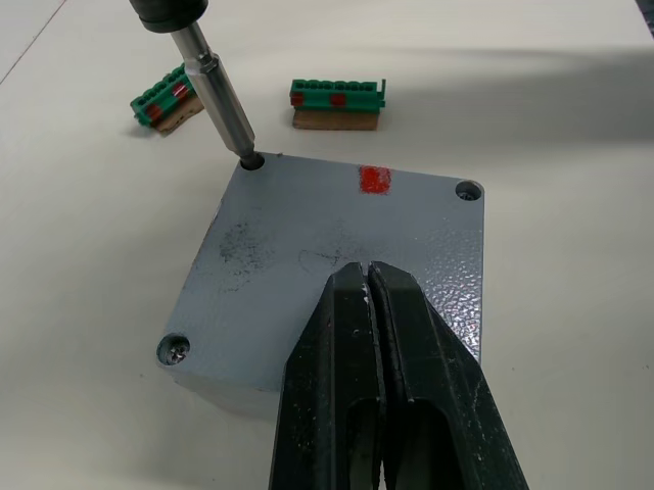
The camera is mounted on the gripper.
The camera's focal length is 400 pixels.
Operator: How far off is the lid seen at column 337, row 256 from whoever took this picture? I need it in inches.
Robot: 4.1 inches
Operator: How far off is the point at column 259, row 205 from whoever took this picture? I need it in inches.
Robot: 4.4 inches
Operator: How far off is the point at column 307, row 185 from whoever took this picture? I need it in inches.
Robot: 4.5 inches
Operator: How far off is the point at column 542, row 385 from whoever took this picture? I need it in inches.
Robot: 5.2 inches
